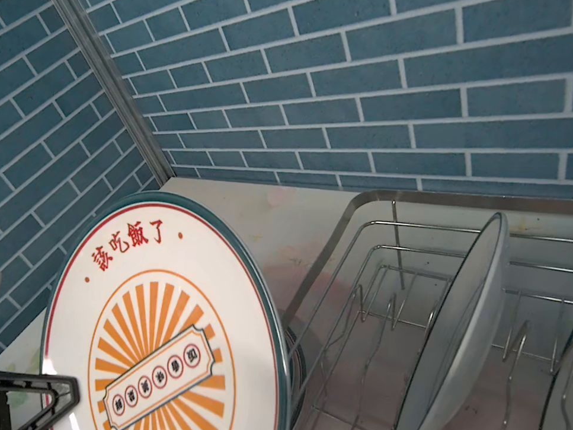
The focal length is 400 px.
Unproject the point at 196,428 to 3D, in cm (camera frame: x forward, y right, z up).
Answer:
(19.4, -4.6, -10.2)

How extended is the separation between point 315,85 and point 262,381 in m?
0.474

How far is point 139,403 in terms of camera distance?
21.2cm

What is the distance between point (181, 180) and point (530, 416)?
0.696 meters

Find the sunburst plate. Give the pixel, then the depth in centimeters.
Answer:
[163,375], 20.8 centimeters

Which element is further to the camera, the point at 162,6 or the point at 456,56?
the point at 162,6

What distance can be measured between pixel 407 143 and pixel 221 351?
0.452m

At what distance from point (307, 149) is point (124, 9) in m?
0.387

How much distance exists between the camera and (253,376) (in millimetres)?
180

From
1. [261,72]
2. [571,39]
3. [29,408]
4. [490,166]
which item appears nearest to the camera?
[29,408]

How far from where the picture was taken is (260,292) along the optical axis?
7.15 inches

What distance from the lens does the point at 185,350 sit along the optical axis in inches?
8.05

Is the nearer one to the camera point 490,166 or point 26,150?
point 490,166

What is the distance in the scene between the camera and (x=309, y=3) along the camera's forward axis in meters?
0.513

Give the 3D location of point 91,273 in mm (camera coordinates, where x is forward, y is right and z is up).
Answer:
(233, -122, -34)

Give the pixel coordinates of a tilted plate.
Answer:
(454,345)

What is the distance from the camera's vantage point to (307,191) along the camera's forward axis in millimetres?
670

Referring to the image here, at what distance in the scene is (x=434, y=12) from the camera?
45.8 cm

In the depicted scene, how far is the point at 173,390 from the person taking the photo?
0.668 ft
